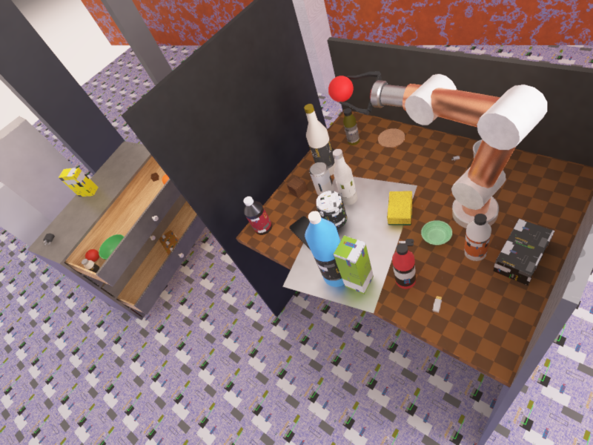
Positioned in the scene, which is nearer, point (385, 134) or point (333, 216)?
point (333, 216)

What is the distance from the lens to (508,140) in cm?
87.7

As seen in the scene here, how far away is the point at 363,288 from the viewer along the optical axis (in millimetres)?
1157

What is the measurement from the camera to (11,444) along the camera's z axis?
86.28 inches

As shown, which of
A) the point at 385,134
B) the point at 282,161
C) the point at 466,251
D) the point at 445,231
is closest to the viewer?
the point at 466,251

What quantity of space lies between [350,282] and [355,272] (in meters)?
0.08

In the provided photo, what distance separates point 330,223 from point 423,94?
45.2cm

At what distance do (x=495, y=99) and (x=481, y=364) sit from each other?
64.7 centimetres

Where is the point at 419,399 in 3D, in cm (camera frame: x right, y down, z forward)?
(55.8, 79.9, 178.0)

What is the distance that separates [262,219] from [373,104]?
20.67 inches

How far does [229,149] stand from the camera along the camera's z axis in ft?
4.84

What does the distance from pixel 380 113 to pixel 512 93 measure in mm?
757

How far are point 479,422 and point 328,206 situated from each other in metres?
1.19

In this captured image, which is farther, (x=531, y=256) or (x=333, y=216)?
(x=333, y=216)

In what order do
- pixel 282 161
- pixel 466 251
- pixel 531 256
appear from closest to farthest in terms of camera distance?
pixel 531 256
pixel 466 251
pixel 282 161

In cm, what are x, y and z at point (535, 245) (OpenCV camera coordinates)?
(64.8, 6.1, 106.7)

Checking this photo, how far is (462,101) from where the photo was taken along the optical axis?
3.254 ft

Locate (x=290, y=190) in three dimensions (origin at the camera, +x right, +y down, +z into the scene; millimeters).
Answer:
(-24, -120, 1494)

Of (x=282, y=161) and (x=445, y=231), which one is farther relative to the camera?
(x=282, y=161)

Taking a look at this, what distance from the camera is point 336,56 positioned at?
59.60 inches

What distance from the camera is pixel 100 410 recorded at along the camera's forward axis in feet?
7.11

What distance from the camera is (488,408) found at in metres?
1.69

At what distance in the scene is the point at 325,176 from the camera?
1.37m
